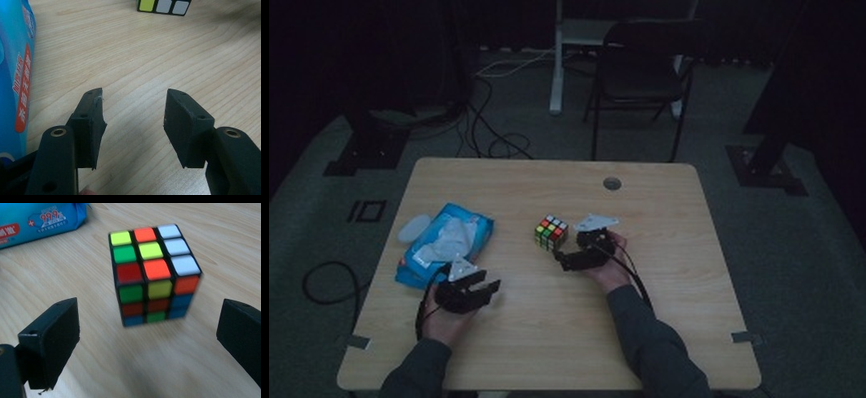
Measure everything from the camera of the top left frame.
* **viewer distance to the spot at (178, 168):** 0.113 m
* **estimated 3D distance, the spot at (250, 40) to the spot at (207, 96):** 0.103 m
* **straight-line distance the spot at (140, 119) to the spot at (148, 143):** 0.018 m
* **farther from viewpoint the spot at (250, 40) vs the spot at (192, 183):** the spot at (250, 40)
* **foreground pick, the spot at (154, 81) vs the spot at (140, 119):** the spot at (140, 119)
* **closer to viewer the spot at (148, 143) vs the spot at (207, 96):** the spot at (148, 143)
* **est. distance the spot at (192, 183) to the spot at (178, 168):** 0.011 m
